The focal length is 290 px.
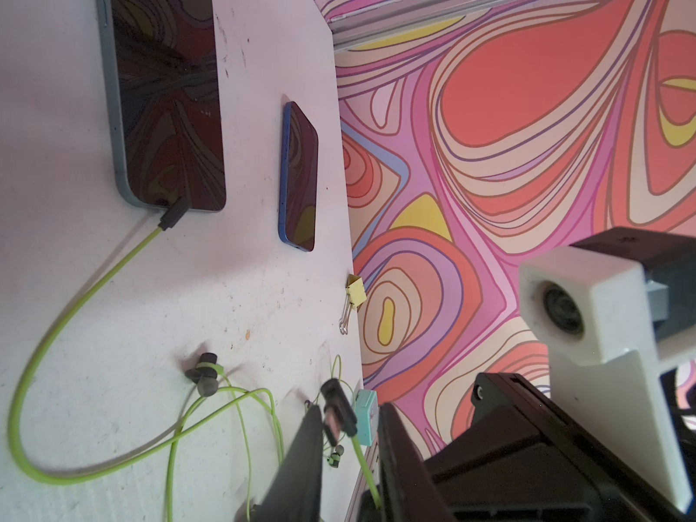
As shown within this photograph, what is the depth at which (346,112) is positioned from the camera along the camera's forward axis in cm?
56.4

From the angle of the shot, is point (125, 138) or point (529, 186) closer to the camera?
point (125, 138)

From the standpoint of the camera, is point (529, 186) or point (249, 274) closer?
point (249, 274)

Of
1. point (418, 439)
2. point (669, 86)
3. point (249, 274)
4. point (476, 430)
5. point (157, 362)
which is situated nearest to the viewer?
point (476, 430)

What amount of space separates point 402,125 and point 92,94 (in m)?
0.48

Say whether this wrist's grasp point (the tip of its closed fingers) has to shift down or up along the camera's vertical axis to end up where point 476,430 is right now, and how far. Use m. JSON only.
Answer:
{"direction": "down", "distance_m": 0.024}

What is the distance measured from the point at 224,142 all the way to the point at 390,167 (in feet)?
1.26

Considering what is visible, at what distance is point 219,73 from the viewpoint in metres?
0.22

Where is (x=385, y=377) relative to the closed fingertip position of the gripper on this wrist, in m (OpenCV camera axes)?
(0.077, 0.177, 0.511)

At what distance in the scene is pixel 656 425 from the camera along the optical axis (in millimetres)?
99

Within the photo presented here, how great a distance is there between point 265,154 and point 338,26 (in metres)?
0.39

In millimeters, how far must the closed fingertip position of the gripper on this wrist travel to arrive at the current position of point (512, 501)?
70

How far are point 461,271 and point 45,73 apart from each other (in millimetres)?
543

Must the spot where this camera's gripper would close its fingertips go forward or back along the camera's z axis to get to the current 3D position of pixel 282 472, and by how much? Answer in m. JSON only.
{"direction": "back", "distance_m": 0.028}

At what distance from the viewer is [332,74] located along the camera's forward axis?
0.47 meters

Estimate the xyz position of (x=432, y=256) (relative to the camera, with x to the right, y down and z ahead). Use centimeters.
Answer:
(15.9, -0.8, 54.9)

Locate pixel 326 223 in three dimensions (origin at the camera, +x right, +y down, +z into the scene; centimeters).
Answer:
(-3.0, -5.1, 41.7)

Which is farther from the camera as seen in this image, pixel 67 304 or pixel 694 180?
pixel 694 180

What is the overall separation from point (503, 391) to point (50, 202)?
0.22 metres

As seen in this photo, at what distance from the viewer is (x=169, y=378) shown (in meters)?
0.17

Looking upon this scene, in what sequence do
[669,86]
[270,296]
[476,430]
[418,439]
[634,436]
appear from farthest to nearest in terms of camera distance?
1. [418,439]
2. [669,86]
3. [270,296]
4. [476,430]
5. [634,436]

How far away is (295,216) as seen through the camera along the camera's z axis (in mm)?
308

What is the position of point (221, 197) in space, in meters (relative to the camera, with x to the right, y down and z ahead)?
(-0.090, -0.043, 0.207)

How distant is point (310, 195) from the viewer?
1.142 ft

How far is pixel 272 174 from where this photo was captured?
0.934 feet

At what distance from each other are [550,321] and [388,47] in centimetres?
56.1

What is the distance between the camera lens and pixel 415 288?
56.6 cm
